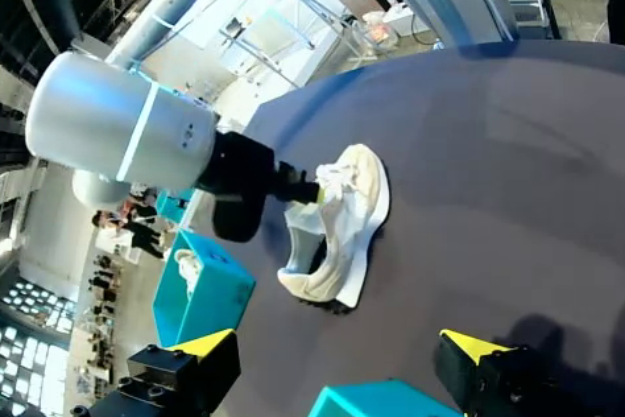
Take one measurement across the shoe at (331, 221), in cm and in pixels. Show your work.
True size ≈ 13.7 cm
Edge pixels: (289, 207), (373, 236)
Apparent size = √((373 − 289)² + (236 − 207)²) = 89 px
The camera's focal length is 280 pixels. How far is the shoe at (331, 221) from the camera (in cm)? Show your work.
Depth = focal length × true size ÷ apparent size = 280 × 13.7 ÷ 89 = 43.1 cm
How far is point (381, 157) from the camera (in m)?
0.508
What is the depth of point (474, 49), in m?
0.448
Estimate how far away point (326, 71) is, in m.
2.683
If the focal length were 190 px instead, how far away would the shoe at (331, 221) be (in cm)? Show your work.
Depth = focal length × true size ÷ apparent size = 190 × 13.7 ÷ 89 = 29.2 cm
